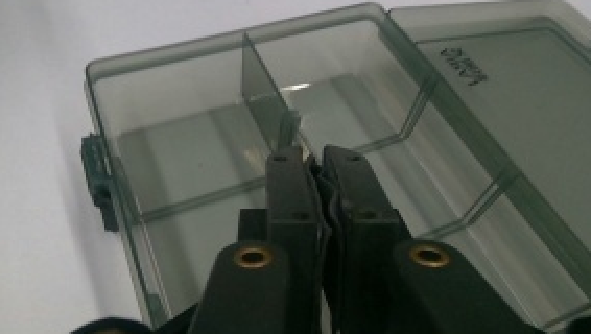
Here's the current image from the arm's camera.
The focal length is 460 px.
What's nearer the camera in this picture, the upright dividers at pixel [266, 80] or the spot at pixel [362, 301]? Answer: The spot at pixel [362, 301]
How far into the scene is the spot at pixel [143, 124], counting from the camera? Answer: 20.2 centimetres
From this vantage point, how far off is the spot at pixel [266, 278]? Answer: 6.5 centimetres
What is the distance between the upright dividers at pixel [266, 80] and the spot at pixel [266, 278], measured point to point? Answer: 12.3 centimetres
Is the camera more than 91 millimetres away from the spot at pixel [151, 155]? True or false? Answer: True
